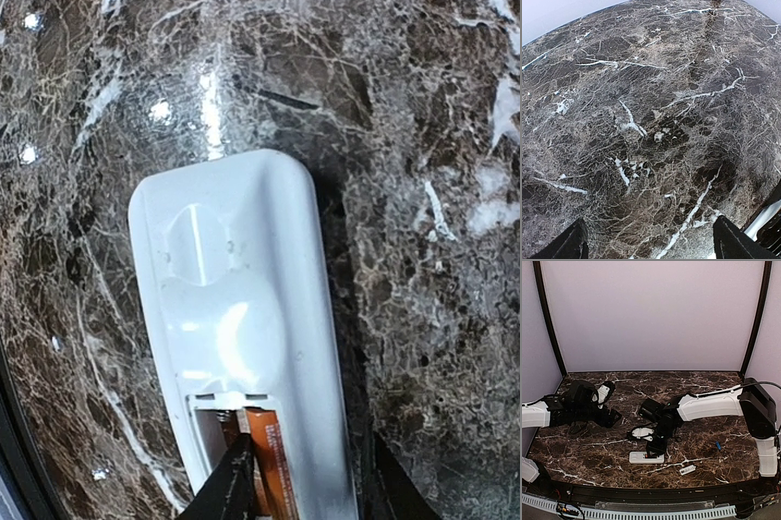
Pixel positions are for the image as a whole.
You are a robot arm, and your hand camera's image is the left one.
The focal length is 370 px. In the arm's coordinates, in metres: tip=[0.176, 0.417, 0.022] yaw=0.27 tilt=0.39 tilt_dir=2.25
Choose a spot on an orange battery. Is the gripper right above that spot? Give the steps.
Orange battery: at (269, 460)
Spot straight below the gripper: (307, 448)
Gap right in the picture ≈ -0.008 m
Gap up in the picture ≈ 0.002 m
Picture right, in the arm's axes = (cos(yaw), sin(yaw)) = (cos(0.27), sin(0.27)) = (0.964, 0.267)
Picture up, in the arm's axes = (-sin(yaw), cos(yaw)) = (-0.267, 0.964)
Move = gap right * picture right + gap up * picture up = -0.008 * (0.964, 0.267) + 0.002 * (-0.267, 0.964) = (-0.008, 0.000) m
Goal = tip + move = (0.176, 0.417) + (-0.008, 0.000) = (0.168, 0.417) m
Distance to move = sqrt((-0.008)^2 + 0.000^2) = 0.008 m
Lined up (within 0.02 m)? 0.008 < 0.02, so yes
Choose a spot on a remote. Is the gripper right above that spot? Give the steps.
Remote: at (305, 493)
Spot straight below the gripper: (307, 448)
Gap right in the picture ≈ 0.002 m
Gap up in the picture ≈ -0.008 m
Picture right, in the arm's axes = (cos(yaw), sin(yaw)) = (cos(0.27), sin(0.27)) = (0.964, 0.267)
Picture up, in the arm's axes = (-sin(yaw), cos(yaw)) = (-0.267, 0.964)
Move = gap right * picture right + gap up * picture up = 0.002 * (0.964, 0.267) + (-0.008) * (-0.267, 0.964) = (0.004, -0.007) m
Goal = tip + move = (0.176, 0.417) + (0.004, -0.007) = (0.180, 0.410) m
Distance to move = sqrt(0.004^2 + (-0.007)^2) = 0.008 m
Lined up (within 0.02 m)? 0.008 < 0.02, so yes
